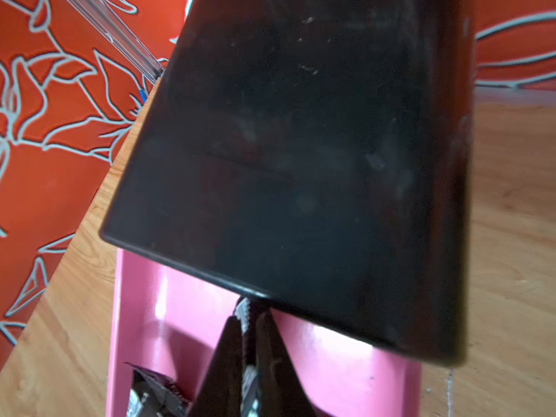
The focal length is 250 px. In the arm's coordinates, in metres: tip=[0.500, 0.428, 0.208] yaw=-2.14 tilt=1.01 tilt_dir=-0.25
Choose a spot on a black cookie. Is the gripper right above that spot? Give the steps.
Black cookie: pixel (246, 309)
Spot straight below the gripper: (250, 329)
Offset right in the picture ≈ -0.002 m
Offset up in the picture ≈ 0.007 m
Picture right, in the arm's axes = (cos(yaw), sin(yaw)) = (cos(-2.14), sin(-2.14)) = (-0.539, -0.842)
Picture up, in the arm's axes = (-sin(yaw), cos(yaw)) = (0.842, -0.539)
Move = offset right · picture right + offset up · picture up = -0.002 · (-0.539, -0.842) + 0.007 · (0.842, -0.539) = (0.007, -0.002) m
Goal = tip + move = (0.500, 0.428) + (0.007, -0.002) = (0.507, 0.426) m
Length of the move = √(0.007² + (-0.002)²) = 0.007 m
Lined up (within 0.02 m)? 0.007 < 0.02, so yes
